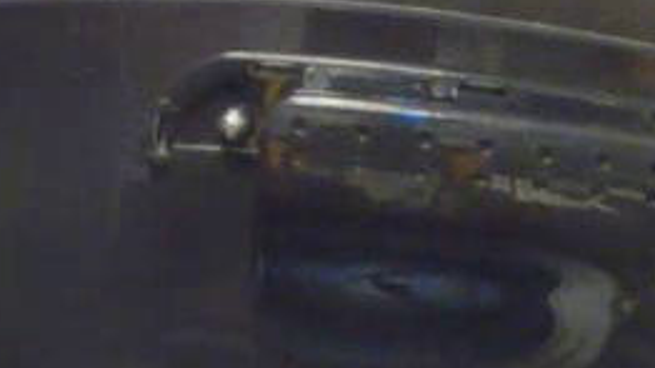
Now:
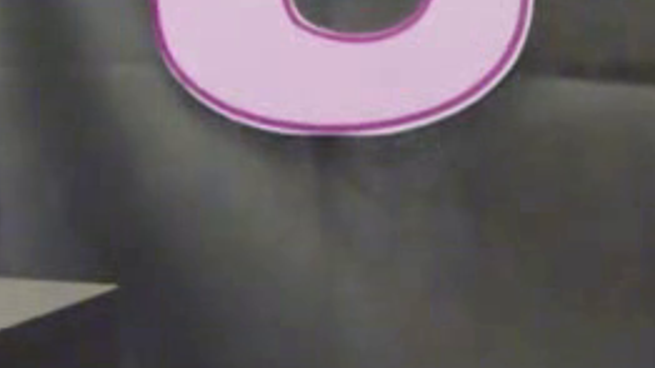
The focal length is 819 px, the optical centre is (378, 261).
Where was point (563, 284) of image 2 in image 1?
[478, 48]
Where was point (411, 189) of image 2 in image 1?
out of view
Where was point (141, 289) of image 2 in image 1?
out of view
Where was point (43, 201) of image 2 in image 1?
out of view
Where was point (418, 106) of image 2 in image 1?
out of view
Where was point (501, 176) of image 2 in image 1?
out of view
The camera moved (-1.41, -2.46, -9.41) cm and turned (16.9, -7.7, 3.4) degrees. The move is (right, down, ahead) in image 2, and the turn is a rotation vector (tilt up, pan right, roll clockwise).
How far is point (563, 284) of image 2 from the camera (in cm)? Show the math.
Same point in image 1: (478, 48)
Lens distortion: too large to triangulate
Estimated depth ≈ 51.6 cm
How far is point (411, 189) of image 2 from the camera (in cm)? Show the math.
Same point in image 1: out of view, so can't triangulate
Estimated depth ≈ 52.0 cm
